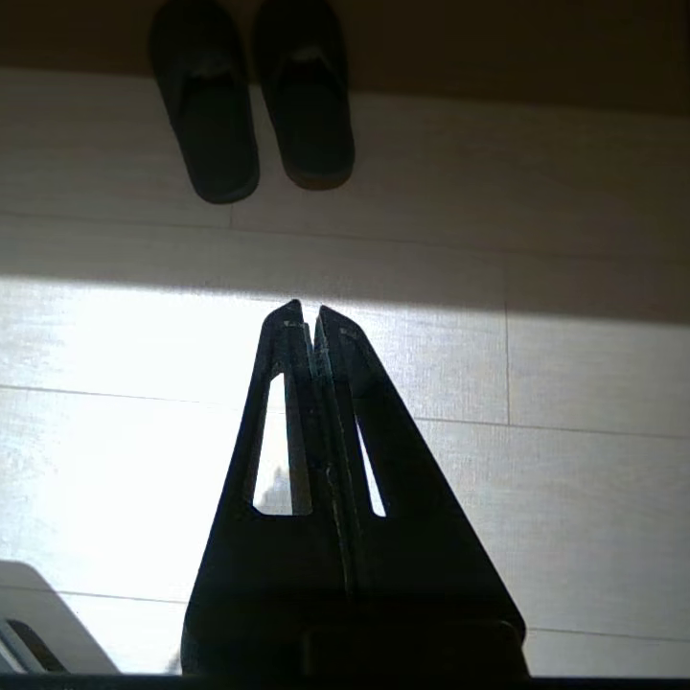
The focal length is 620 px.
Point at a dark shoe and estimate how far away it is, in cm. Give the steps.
Pixel: (195, 39)
Opposite edges: (167, 109), (248, 89)
Apparent size = sqrt((248 - 167)**2 + (109 - 89)**2) = 83 px
Actual size ~ 9.6 cm
Depth = focal length * actual size / apparent size = 620 * 9.6 / 83 = 71.7 cm
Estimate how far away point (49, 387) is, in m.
0.65
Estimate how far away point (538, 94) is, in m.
0.74
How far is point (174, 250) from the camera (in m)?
0.69
